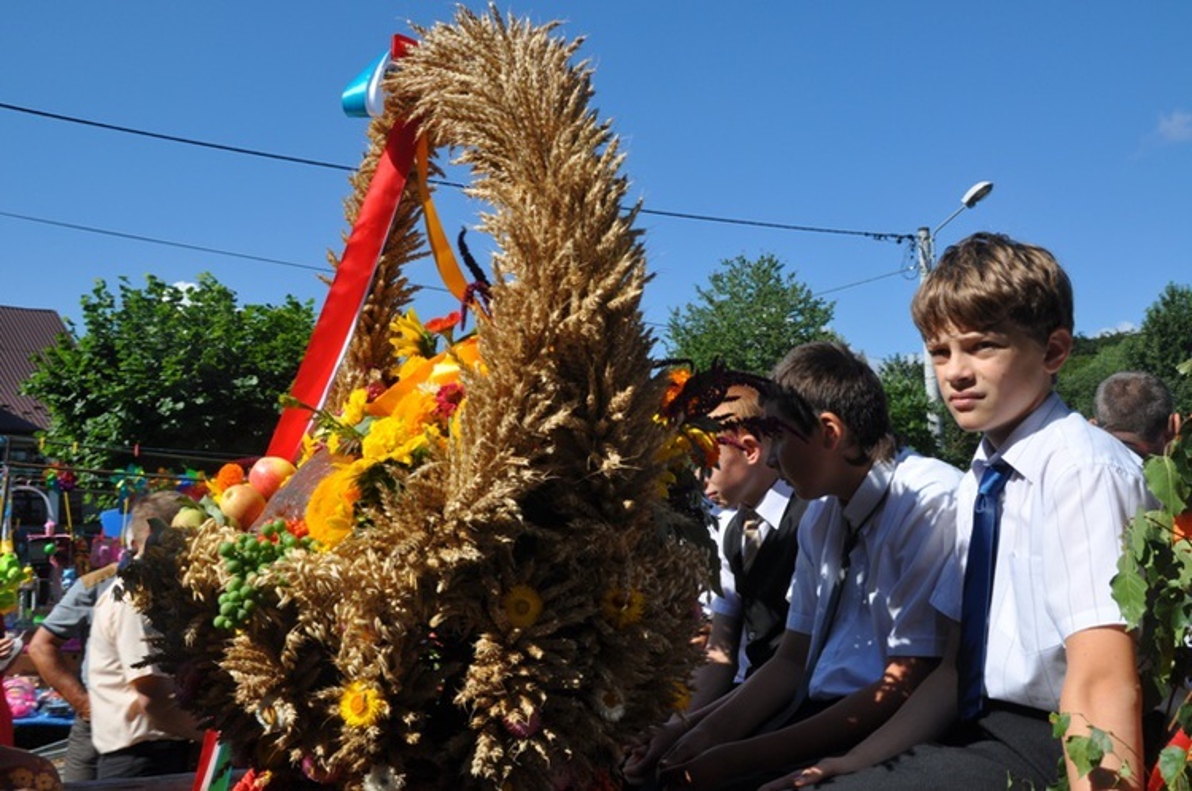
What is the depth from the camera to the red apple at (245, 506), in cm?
200.2
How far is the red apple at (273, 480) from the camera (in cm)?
211.3
